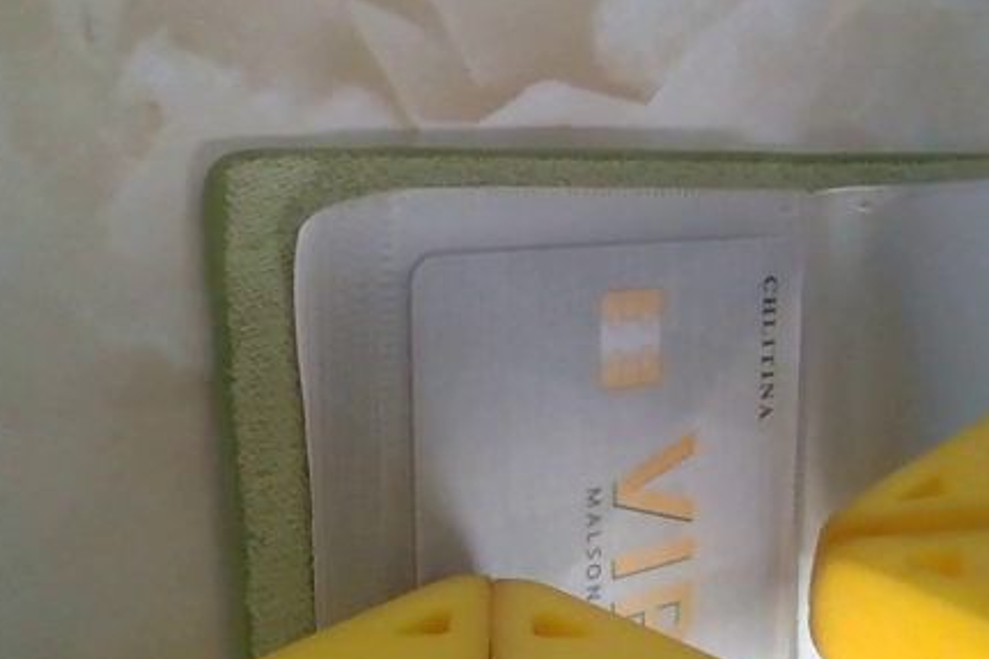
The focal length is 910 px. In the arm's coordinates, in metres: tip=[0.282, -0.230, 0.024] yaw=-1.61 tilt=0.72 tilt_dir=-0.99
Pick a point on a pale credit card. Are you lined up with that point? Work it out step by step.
Pale credit card: at (565, 405)
Spot straight below the gripper: (431, 591)
Error right in the image ≈ 0.014 m
Error up in the image ≈ 0.021 m
Image right, in the arm's axes = (cos(yaw), sin(yaw)) = (cos(-1.61), sin(-1.61)) = (-0.039, -0.999)
Image up, in the arm's axes = (-sin(yaw), cos(yaw)) = (0.999, -0.039)
Move = error right · image right + error up · image up = 0.014 · (-0.039, -0.999) + 0.021 · (0.999, -0.039) = (0.020, -0.015) m
New position = tip + move = (0.282, -0.230) + (0.020, -0.015) = (0.302, -0.245) m
Length of the move = √(0.020² + (-0.015)²) = 0.025 m
Lined up (within 0.02 m)? 0.025 ≥ 0.02, so no
